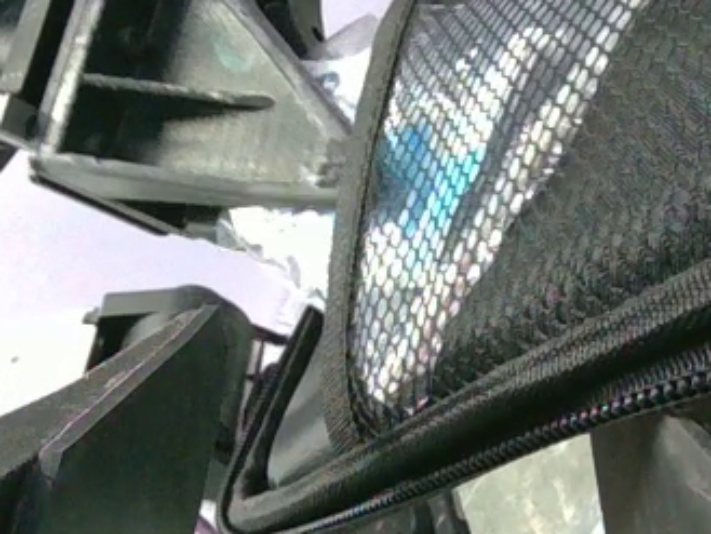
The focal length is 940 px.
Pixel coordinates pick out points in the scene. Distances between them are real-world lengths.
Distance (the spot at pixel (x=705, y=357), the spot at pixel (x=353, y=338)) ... 2.1 inches
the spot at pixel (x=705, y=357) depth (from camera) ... 3.8 inches
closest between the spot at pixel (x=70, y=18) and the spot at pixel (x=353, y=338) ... the spot at pixel (x=353, y=338)
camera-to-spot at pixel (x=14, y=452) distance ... 3.6 inches
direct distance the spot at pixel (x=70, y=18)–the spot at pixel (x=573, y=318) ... 7.2 inches
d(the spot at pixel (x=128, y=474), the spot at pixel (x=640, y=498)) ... 2.3 inches
